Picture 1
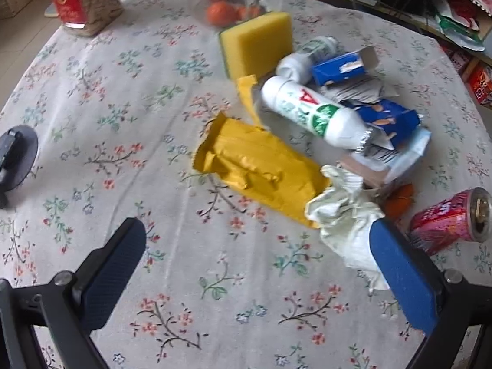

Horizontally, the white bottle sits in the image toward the right.
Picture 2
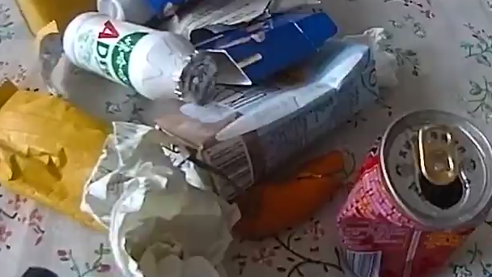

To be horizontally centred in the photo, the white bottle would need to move right.
